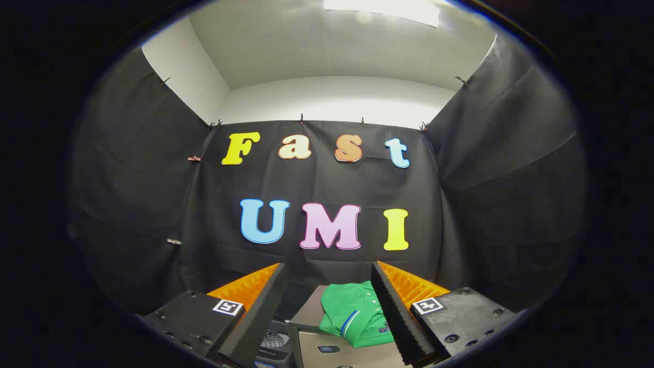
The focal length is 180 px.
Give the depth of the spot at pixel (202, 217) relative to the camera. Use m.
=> 0.989m.
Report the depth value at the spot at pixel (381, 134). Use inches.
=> 52.4in.
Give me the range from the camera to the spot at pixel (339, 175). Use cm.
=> 117.6cm.
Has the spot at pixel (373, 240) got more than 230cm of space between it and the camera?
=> No.
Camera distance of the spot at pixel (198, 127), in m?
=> 1.181m.
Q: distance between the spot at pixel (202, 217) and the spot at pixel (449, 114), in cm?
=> 185.4cm.
